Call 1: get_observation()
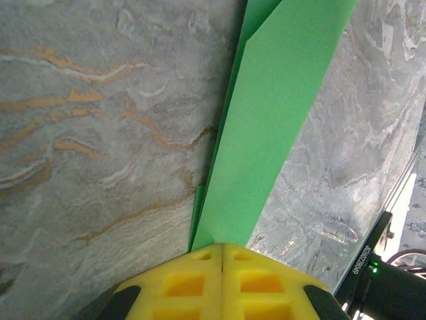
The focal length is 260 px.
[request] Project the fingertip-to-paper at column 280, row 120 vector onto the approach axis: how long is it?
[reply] 2.4 centimeters
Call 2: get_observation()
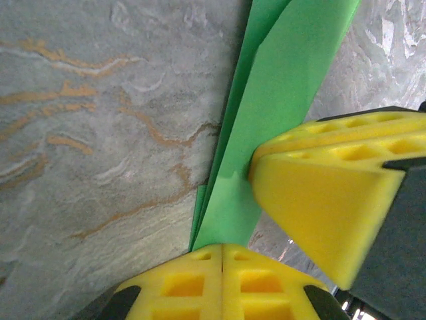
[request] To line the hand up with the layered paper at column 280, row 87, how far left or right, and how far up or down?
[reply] right 2.1 centimeters / up 5.5 centimeters
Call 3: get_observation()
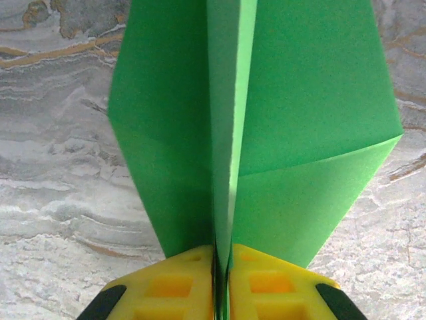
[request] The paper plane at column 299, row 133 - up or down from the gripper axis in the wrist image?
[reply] up
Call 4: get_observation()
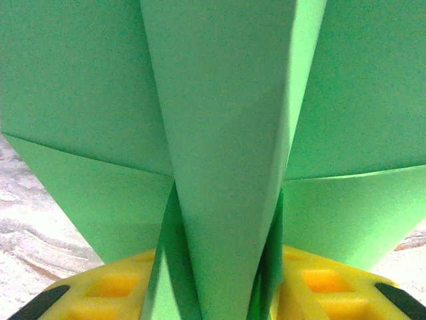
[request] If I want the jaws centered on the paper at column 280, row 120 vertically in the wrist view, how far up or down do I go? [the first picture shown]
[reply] up 4.4 centimeters
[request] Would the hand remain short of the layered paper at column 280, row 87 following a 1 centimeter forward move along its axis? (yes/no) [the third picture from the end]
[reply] yes
